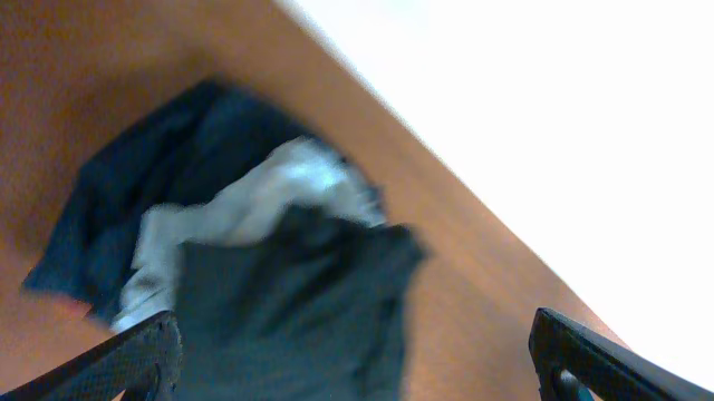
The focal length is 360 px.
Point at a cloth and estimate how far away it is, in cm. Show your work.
Location: (291, 300)
Opposite edges: (176, 304), (403, 304)
Apparent span = 403 - 176 = 227 px
Physical span ~ 14.3 cm
Depth = focal length * physical span / apparent span = 360 * 14.3 / 227 = 22.7 cm
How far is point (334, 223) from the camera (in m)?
0.248
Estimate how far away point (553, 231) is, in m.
0.610
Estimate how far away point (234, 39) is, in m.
0.433
